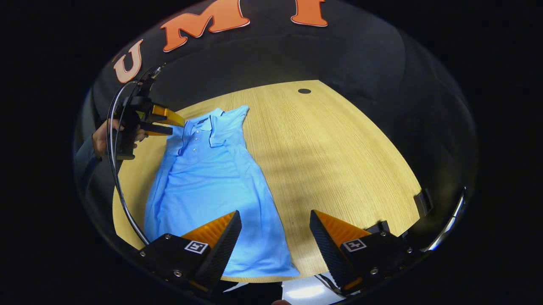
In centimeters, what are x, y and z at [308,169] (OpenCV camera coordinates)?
(6.9, 2.9, 25.3)

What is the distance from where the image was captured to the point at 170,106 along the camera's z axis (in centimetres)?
49.9

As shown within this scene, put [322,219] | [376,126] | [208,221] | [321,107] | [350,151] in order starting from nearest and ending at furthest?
[322,219], [208,221], [350,151], [376,126], [321,107]

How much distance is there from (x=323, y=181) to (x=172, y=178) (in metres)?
0.337

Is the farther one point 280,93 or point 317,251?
point 280,93

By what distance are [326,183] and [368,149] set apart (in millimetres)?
147

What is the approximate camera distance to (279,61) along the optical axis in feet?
1.399

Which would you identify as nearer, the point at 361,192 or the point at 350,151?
the point at 361,192

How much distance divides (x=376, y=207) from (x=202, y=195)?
33.1 cm

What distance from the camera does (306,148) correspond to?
0.946 feet

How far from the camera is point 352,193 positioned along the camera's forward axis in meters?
0.207

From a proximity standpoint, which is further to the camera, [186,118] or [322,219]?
[186,118]

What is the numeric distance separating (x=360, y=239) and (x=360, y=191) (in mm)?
178

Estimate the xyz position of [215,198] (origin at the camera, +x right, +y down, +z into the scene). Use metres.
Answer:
(-0.105, 0.089, 0.226)

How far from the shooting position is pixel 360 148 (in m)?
0.267

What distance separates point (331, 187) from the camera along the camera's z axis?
0.730ft

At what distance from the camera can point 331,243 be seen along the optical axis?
0.072 metres

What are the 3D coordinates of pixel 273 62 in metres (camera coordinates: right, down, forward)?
(0.006, -0.432, 0.432)

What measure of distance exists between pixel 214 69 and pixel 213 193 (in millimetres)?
524

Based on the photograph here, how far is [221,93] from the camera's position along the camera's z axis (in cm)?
53.2

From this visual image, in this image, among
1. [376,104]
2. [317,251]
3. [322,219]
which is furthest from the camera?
[376,104]

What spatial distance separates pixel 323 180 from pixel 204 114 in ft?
1.517

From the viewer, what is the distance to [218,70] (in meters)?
0.414
